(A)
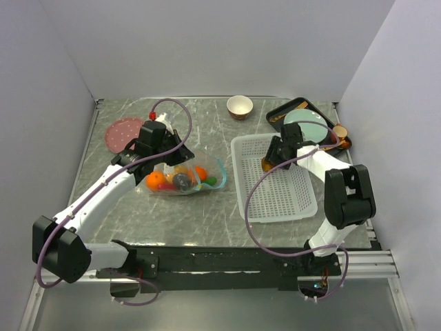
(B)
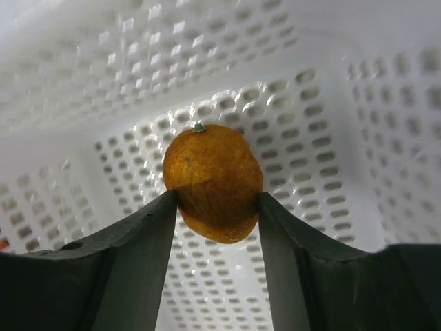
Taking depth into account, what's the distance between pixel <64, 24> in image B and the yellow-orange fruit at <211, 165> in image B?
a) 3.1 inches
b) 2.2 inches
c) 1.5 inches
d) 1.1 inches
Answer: a) 3.1 inches
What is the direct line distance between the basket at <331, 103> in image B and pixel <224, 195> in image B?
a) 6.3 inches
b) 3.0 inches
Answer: b) 3.0 inches
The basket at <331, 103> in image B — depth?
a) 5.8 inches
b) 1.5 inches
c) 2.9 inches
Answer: a) 5.8 inches
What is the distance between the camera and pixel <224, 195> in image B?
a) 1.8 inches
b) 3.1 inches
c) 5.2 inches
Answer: c) 5.2 inches
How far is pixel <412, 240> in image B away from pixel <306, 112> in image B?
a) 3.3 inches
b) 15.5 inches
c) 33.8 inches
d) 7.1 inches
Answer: a) 3.3 inches
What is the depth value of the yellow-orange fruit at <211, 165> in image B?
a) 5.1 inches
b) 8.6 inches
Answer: a) 5.1 inches
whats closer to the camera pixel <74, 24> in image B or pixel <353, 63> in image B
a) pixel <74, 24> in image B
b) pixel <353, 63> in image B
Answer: a) pixel <74, 24> in image B
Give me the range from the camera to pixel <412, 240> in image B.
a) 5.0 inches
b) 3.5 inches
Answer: a) 5.0 inches
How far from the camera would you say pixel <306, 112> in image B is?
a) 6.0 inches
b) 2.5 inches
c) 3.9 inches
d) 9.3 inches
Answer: a) 6.0 inches
